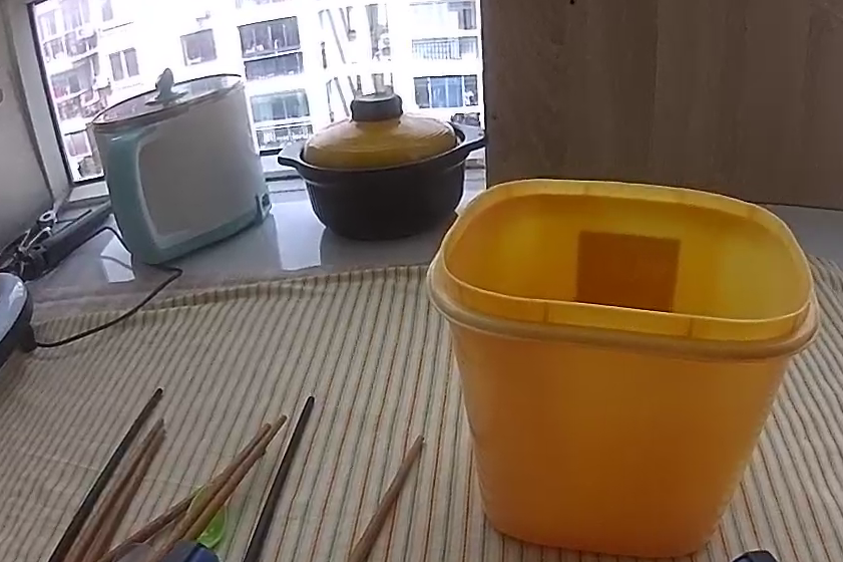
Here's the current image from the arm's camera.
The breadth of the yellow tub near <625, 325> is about 117 mm.
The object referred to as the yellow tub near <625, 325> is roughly 171 mm long.
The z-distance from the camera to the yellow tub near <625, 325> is 186 mm.
